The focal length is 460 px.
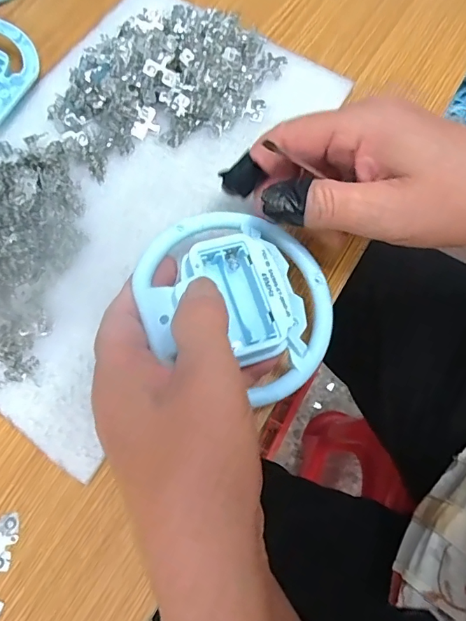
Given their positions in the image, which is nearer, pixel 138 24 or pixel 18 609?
pixel 18 609

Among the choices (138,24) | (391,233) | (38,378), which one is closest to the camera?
(391,233)

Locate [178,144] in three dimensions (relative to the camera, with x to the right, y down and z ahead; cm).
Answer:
(-3.6, -11.0, 30.4)

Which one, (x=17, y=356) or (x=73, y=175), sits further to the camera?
(x=73, y=175)

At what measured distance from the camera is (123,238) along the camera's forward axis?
0.912ft

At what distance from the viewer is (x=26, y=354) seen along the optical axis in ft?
0.826

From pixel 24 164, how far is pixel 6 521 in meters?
0.207

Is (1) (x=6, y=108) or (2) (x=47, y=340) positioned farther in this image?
(1) (x=6, y=108)

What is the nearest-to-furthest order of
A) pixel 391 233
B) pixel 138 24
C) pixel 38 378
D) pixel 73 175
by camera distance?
pixel 391 233 < pixel 38 378 < pixel 73 175 < pixel 138 24

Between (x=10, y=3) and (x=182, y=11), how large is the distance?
145 millimetres

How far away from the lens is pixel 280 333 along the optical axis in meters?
0.219

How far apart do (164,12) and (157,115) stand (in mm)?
85

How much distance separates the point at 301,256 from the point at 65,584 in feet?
0.673

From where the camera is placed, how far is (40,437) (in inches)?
9.40

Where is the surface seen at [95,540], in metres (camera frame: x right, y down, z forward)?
(-0.069, 0.115, 0.230)

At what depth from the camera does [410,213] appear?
0.690ft

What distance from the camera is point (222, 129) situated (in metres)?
0.309

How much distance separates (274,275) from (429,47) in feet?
0.842

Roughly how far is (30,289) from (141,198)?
0.283ft

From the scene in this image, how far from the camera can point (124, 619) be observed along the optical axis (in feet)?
0.724

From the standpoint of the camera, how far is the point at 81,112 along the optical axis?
305 mm

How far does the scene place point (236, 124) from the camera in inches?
12.23

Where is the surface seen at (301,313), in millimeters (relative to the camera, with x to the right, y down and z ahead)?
(35, 2, 234)
